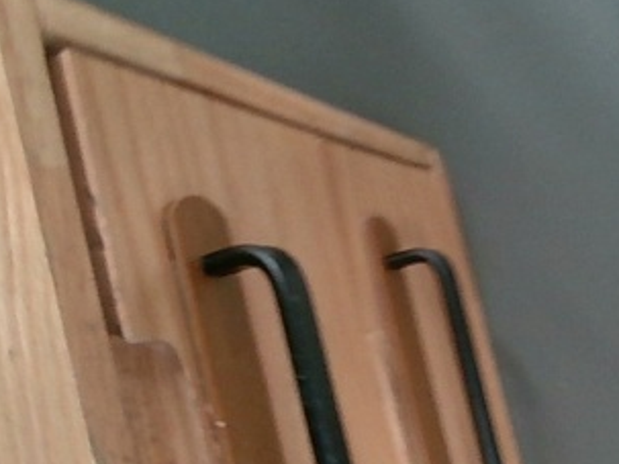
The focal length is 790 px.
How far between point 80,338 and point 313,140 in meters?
0.176

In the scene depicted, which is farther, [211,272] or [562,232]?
[562,232]

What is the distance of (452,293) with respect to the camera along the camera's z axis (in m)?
0.383

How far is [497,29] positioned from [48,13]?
32.4 cm

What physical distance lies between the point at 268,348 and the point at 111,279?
6.8 cm

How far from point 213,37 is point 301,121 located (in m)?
0.279

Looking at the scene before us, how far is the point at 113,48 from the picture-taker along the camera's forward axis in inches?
10.49

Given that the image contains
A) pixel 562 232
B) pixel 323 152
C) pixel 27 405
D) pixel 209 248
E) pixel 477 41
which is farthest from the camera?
pixel 477 41

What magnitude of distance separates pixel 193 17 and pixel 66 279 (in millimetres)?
438

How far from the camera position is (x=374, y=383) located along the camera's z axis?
34.0cm

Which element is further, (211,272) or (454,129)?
(454,129)

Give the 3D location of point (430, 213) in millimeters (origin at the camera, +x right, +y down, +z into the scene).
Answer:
(72, -11, 468)

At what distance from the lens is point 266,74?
590 mm

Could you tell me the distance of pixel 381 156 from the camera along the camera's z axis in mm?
433

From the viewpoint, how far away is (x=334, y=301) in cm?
33.2

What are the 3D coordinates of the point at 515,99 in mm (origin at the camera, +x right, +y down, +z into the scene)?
(130, -84, 495)

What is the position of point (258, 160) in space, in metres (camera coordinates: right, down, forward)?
(-0.018, -0.027, 0.316)

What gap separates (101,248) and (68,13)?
0.074 m

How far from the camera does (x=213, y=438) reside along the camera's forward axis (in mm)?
241

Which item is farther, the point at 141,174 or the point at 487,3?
the point at 487,3

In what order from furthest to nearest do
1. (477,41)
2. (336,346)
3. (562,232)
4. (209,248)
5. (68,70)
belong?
(477,41) > (562,232) > (336,346) > (209,248) > (68,70)

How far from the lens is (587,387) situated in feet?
1.532

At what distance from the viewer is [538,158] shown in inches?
19.14
